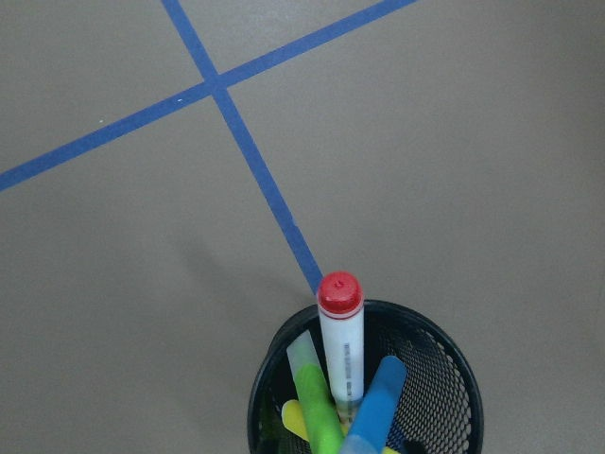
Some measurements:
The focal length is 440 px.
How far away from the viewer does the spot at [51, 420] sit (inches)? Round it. 10
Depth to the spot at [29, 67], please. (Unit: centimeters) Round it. 27
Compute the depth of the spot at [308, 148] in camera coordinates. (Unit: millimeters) 278
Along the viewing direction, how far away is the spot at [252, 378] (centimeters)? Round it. 26
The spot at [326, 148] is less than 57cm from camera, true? Yes.
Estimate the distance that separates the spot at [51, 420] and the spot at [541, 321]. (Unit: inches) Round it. 12
